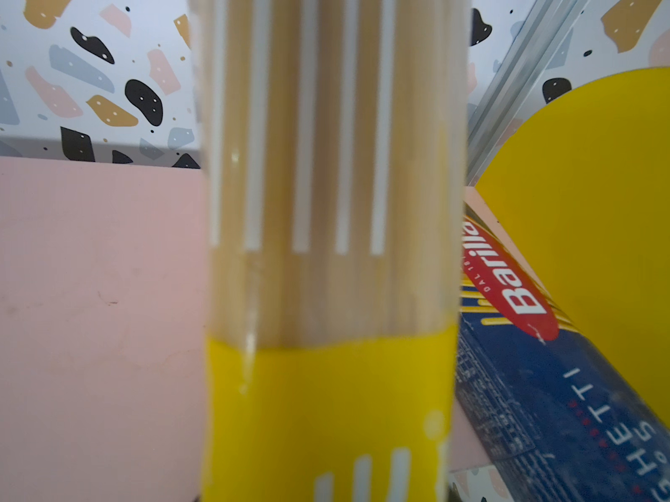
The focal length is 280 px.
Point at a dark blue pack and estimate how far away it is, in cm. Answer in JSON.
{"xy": [576, 441], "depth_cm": 10.5}
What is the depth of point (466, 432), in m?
0.137
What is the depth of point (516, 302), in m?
0.138
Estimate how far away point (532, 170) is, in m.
0.217
